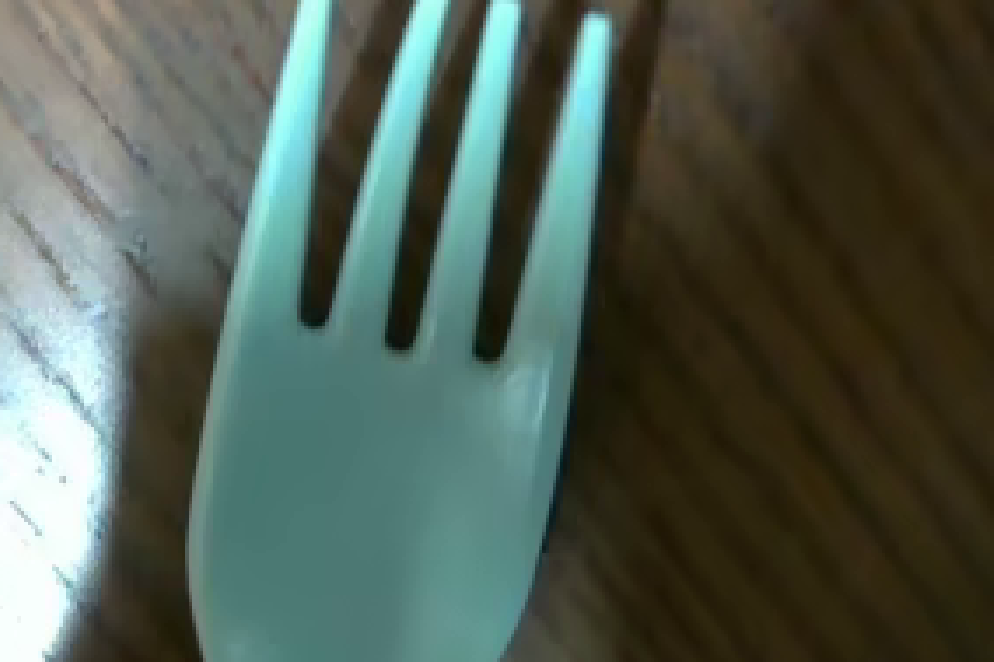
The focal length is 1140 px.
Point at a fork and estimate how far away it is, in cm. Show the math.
Position in the image: (376, 485)
Edges: (192, 527), (526, 587)
Span in pixels = √((526 - 192)² + (587 - 527)²) = 339 px
True span ≈ 2.5 cm
Distance from the camera = focal length × true span / span in pixels = 1140 × 2.5 / 339 = 8.4 cm
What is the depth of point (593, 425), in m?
0.081
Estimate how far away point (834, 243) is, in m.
0.075
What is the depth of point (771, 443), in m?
0.080
